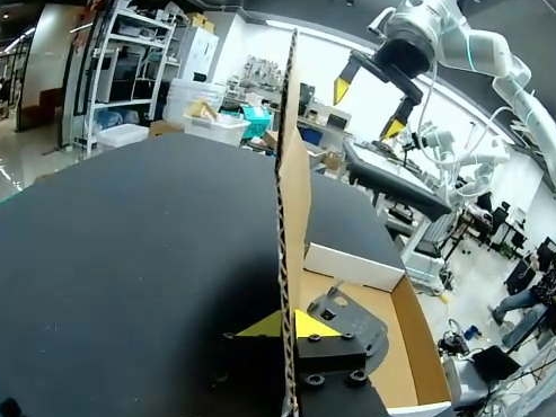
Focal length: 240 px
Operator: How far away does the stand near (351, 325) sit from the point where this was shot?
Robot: 20.2 cm
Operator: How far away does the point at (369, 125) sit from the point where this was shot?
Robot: 439.9 cm
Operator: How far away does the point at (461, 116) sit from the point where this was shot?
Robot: 378.9 cm
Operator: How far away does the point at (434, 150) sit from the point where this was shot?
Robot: 122.4 cm
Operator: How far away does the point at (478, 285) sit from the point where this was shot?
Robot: 208.1 cm
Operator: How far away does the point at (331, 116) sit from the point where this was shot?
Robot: 428.8 cm
